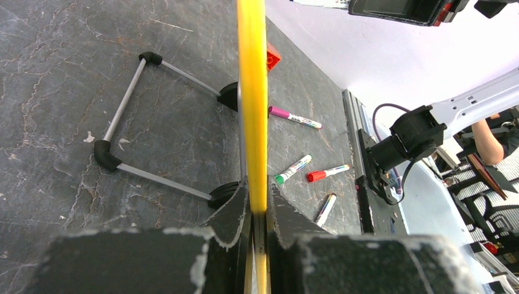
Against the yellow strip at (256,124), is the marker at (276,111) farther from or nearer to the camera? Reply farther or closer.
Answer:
Farther
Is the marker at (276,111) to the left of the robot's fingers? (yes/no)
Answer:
No
